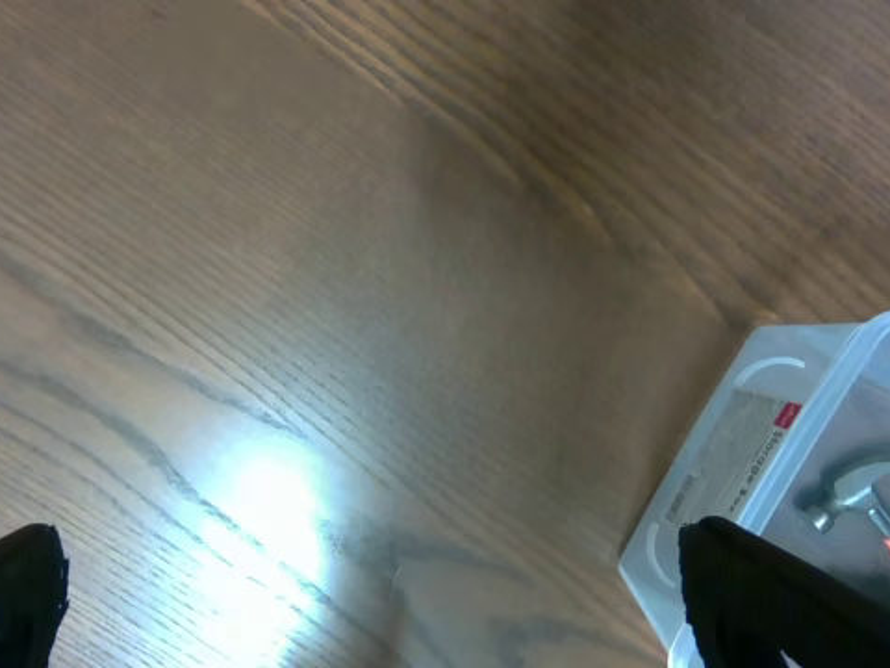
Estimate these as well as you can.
- how far ahead along the gripper direction is the container near column 837, row 396
Reply in plain English.
- 134 mm.
- Lateral offset, tool tip to the container near column 837, row 396? Reply in plain English.
- Approximately 179 mm right.
